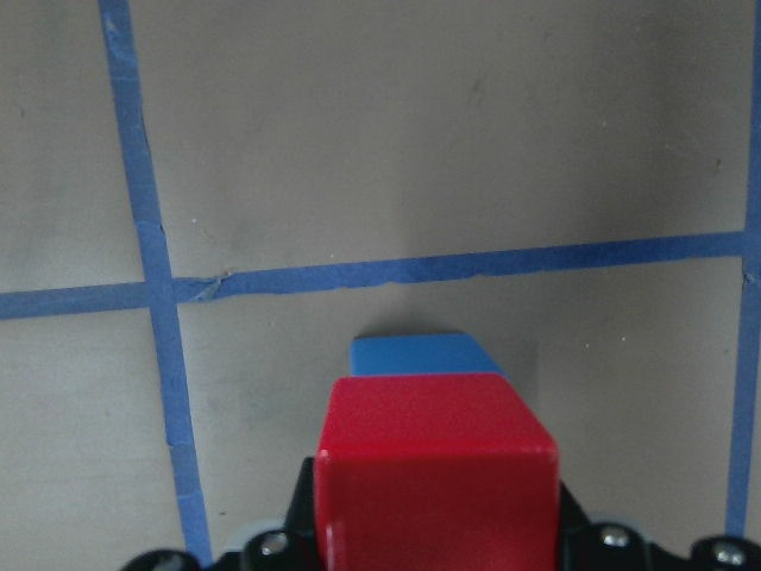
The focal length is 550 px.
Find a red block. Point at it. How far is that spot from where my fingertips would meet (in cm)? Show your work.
Where the fingertips would meet: pixel (423, 484), depth ≈ 16.0 cm
Red block: pixel (436, 464), depth ≈ 11.7 cm
Forward = object depth - fingertip depth = 11.7 - 16.0 = -4.3 cm
Right of the fingertips ≈ 0.0 cm
Down from the fingertips ≈ -2.0 cm
Distance = √(forward² + right² + down²) = √((-4.3)² + 0.0² + (-2.0)²) = 4.7 cm
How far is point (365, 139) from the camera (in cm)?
20.1
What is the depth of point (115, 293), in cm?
20.4
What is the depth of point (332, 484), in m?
0.115
